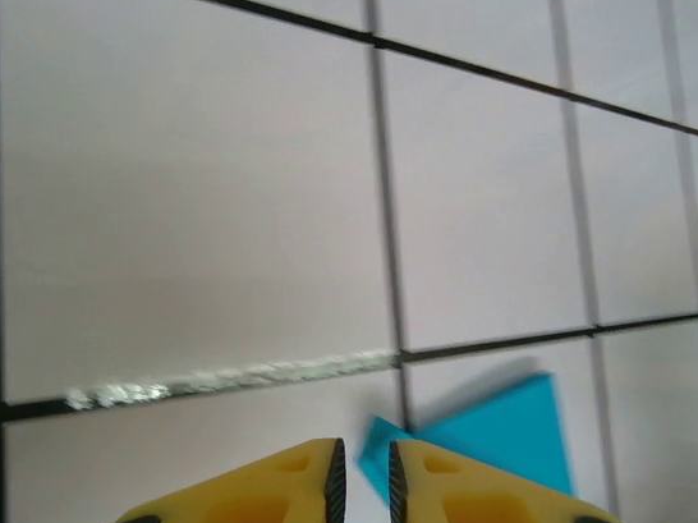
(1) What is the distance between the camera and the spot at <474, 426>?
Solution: Maybe 156 mm.
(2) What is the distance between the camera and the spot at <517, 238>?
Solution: Maybe 185 mm.
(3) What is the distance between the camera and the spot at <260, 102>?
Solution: Maybe 138 mm.
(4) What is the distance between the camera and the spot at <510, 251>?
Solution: Maybe 183 mm.
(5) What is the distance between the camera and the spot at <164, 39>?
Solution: Maybe 126 mm.
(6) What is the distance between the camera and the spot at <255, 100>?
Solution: Maybe 137 mm.
